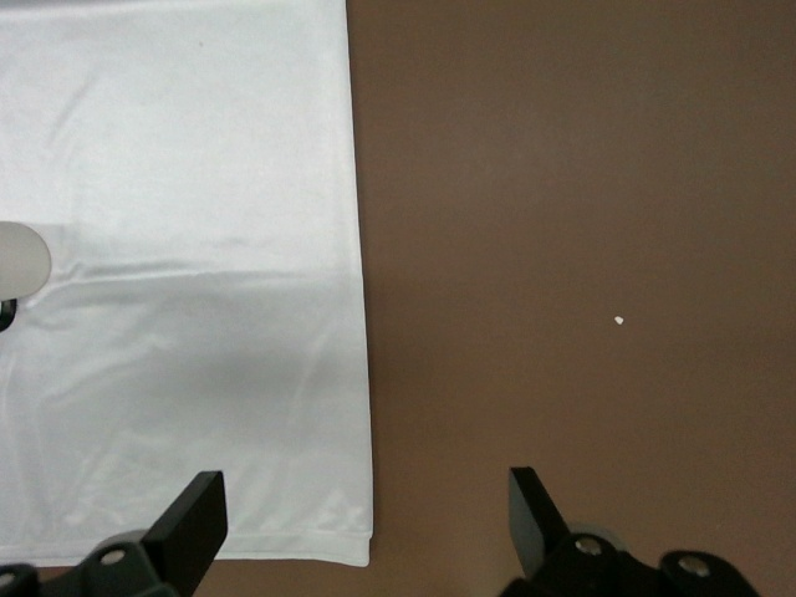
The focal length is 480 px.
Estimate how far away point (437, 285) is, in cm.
54.9
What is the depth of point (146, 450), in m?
0.595
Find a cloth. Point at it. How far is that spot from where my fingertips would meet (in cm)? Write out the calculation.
Where the fingertips would meet: at (369, 475), depth ≈ 16.4 cm
Cloth: at (178, 131), depth ≈ 53.0 cm
Forward = object depth - fingertip depth = 53.0 - 16.4 = 36.6 cm
Right of the fingertips ≈ -23.6 cm
Down from the fingertips ≈ -24.7 cm
Distance = √(forward² + right² + down²) = √(36.6² + (-23.6)² + (-24.7)²) = 50.1 cm
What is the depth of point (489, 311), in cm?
55.2
